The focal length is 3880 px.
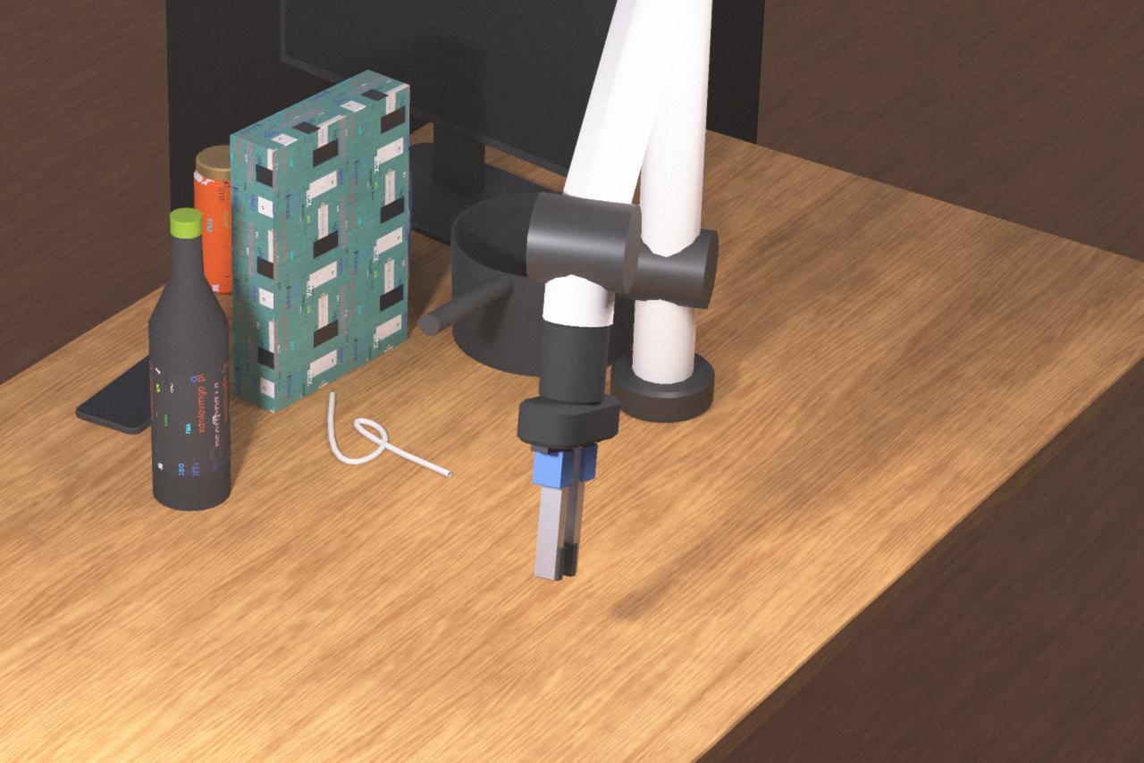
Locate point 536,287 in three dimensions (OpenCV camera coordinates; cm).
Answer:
(-3.6, -9.6, 393.7)

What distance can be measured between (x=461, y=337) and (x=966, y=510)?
581 millimetres

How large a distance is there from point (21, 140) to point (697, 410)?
2.586 m

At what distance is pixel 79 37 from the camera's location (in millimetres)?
6617

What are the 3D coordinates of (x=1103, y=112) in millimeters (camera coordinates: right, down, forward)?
(887, -450, 6478)

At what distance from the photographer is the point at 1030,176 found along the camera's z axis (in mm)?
6259

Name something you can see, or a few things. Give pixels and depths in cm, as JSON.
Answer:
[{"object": "monitor", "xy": [464, 83], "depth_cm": 424.4}, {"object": "bottle", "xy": [189, 380], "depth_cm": 367.0}]

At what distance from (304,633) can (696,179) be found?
0.620 metres

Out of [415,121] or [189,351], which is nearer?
[189,351]

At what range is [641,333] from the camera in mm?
3901

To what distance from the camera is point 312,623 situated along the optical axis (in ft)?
11.734

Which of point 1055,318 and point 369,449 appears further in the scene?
point 1055,318

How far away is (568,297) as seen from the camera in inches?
134.59

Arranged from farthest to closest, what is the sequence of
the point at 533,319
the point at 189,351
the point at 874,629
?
the point at 874,629 > the point at 533,319 > the point at 189,351

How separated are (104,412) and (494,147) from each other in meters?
0.602

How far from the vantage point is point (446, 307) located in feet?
12.538

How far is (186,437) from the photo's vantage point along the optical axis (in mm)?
3701

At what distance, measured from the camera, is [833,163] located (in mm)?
6277
